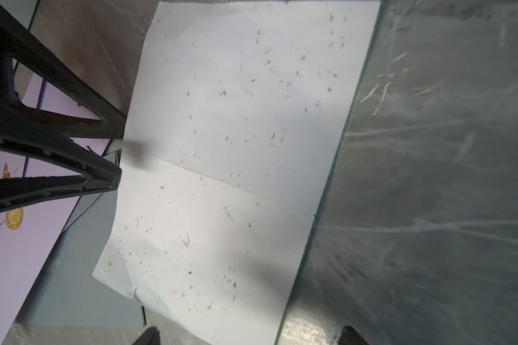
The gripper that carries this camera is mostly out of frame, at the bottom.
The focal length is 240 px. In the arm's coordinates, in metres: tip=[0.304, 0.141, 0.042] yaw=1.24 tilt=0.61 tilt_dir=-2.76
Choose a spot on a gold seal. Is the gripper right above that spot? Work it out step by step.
Gold seal: at (13, 217)
Spot straight below the gripper: (277, 307)
Gap right in the image ~ -0.225 m
Gap up in the image ~ 0.035 m
Image right, in the arm's axes = (cos(yaw), sin(yaw)) = (cos(1.24), sin(1.24)) = (0.325, 0.946)
Image up, in the arm's axes = (-sin(yaw), cos(yaw)) = (-0.946, 0.325)
Move = gap right * image right + gap up * image up = -0.225 * (0.325, 0.946) + 0.035 * (-0.946, 0.325) = (-0.106, -0.201) m
Goal = tip + move = (0.304, 0.141) + (-0.106, -0.201) = (0.198, -0.060) m
Length of the move = sqrt((-0.106)**2 + (-0.201)**2) = 0.227 m
Lined up (within 0.02 m)? 0.227 >= 0.02, so no
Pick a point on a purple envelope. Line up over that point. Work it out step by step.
Purple envelope: at (6, 245)
Spot straight below the gripper: (277, 307)
Gap right in the image ~ -0.236 m
Gap up in the image ~ 0.012 m
Image right, in the arm's axes = (cos(yaw), sin(yaw)) = (cos(1.24), sin(1.24)) = (0.325, 0.946)
Image up, in the arm's axes = (-sin(yaw), cos(yaw)) = (-0.946, 0.325)
Move = gap right * image right + gap up * image up = -0.236 * (0.325, 0.946) + 0.012 * (-0.946, 0.325) = (-0.088, -0.219) m
Goal = tip + move = (0.304, 0.141) + (-0.088, -0.219) = (0.216, -0.078) m
Length of the move = sqrt((-0.088)**2 + (-0.219)**2) = 0.236 m
Lined up before moving (within 0.02 m)? 0.236 >= 0.02, so no
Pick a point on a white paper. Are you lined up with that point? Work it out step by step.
White paper: at (250, 71)
Spot straight below the gripper: (277, 307)
Gap right in the image ~ -0.015 m
Gap up in the image ~ 0.113 m
Image right, in the arm's axes = (cos(yaw), sin(yaw)) = (cos(1.24), sin(1.24)) = (0.325, 0.946)
Image up, in the arm's axes = (-sin(yaw), cos(yaw)) = (-0.946, 0.325)
Move = gap right * image right + gap up * image up = -0.015 * (0.325, 0.946) + 0.113 * (-0.946, 0.325) = (-0.112, 0.023) m
Goal = tip + move = (0.304, 0.141) + (-0.112, 0.023) = (0.192, 0.164) m
Length of the move = sqrt((-0.112)**2 + 0.023**2) = 0.114 m
Lined up (within 0.02 m)? 0.114 >= 0.02, so no
